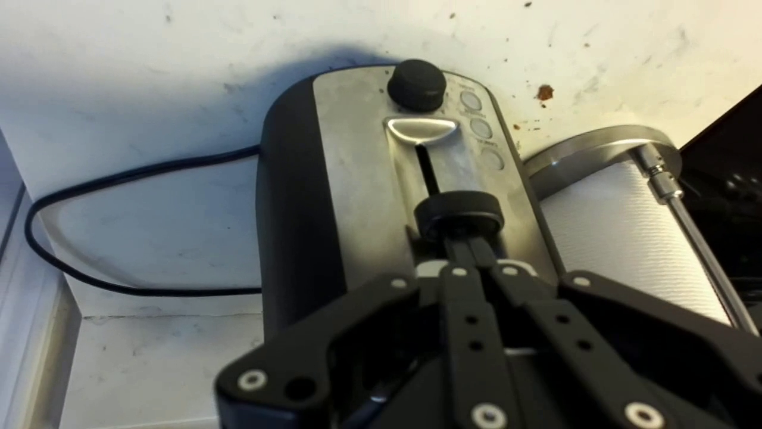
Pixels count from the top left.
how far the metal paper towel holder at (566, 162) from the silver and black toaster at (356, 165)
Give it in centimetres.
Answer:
Approximately 21.7 cm.
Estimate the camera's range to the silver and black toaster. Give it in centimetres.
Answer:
Approximately 19.4 cm.
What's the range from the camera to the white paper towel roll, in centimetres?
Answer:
Approximately 34.0 cm.
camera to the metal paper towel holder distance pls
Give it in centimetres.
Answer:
Approximately 34.4 cm.
